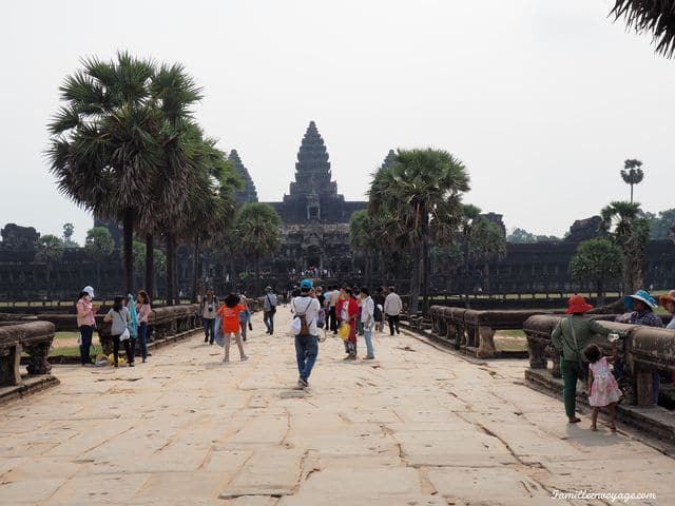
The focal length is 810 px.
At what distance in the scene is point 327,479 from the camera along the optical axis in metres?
5.83

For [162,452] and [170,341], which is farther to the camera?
[170,341]

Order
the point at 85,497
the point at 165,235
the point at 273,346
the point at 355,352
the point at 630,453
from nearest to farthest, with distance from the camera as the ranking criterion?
the point at 85,497
the point at 630,453
the point at 355,352
the point at 273,346
the point at 165,235

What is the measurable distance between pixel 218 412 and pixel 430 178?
23205 mm

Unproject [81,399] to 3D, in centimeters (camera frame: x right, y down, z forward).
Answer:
(-329, 188, 1046)

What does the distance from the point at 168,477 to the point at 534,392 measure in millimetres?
6032

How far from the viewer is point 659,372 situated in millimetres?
8438

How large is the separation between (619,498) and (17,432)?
18.6 feet

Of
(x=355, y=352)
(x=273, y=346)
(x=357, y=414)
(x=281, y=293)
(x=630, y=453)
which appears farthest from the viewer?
(x=281, y=293)

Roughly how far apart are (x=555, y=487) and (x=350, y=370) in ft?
27.2

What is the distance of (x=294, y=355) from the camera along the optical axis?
55.5ft

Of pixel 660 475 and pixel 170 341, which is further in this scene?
pixel 170 341

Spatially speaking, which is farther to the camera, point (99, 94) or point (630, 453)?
point (99, 94)

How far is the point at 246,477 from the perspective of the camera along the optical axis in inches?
233

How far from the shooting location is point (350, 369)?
14.0 meters

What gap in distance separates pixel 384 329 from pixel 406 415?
18999 millimetres

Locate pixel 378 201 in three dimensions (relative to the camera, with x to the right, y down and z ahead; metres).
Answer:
(1.69, -2.13, 33.94)

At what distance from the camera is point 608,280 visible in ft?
229

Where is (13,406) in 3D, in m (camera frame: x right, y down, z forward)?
(-3.92, 1.85, 9.83)

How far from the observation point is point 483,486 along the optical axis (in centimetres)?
561

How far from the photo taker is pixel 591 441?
7188 mm

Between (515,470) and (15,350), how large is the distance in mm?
7058

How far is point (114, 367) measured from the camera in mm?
14625
